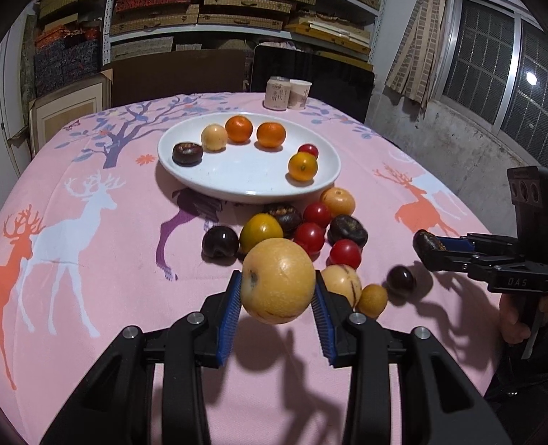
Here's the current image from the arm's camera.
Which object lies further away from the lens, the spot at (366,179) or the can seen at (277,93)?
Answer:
The can seen at (277,93).
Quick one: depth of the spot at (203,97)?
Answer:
Approx. 54.5 cm.
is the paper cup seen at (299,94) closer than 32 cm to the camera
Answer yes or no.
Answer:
No.
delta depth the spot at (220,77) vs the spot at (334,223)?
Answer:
Approx. 89.1 cm.
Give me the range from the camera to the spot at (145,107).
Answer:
Approx. 46.2 cm.
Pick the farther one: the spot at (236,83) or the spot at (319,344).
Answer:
The spot at (236,83).
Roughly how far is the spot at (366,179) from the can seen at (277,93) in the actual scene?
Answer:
Approx. 34.3 cm.
